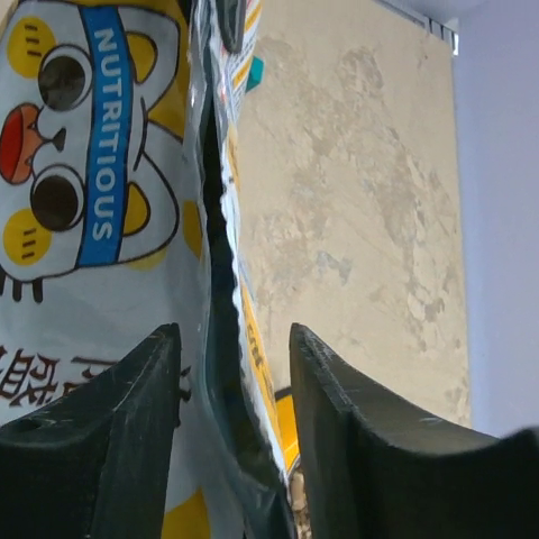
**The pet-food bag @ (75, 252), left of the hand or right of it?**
Left, I think.

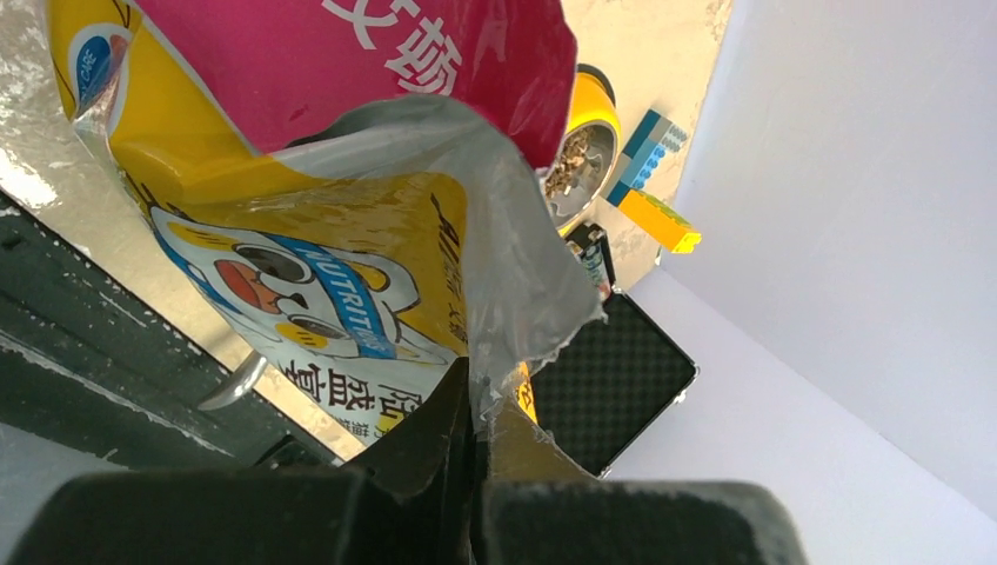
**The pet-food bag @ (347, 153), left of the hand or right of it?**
Left, I think.

